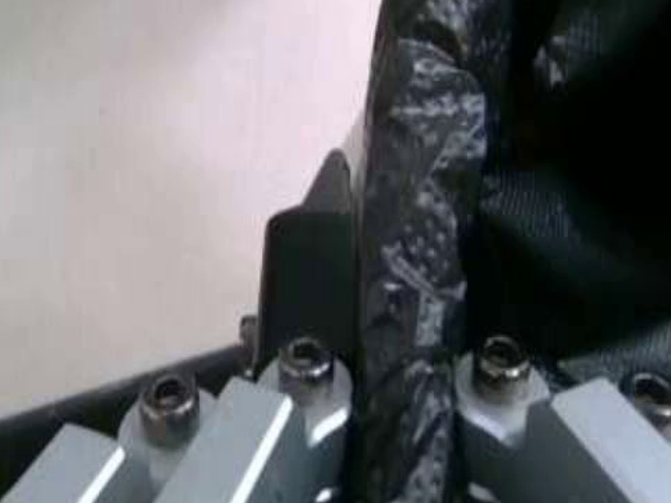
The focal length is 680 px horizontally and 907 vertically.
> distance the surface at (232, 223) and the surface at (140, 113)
About 10.8 cm
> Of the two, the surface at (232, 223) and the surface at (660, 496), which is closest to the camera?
The surface at (660, 496)
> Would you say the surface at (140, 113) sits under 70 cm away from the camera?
Yes
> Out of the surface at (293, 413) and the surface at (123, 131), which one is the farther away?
The surface at (123, 131)
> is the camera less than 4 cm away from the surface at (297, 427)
No
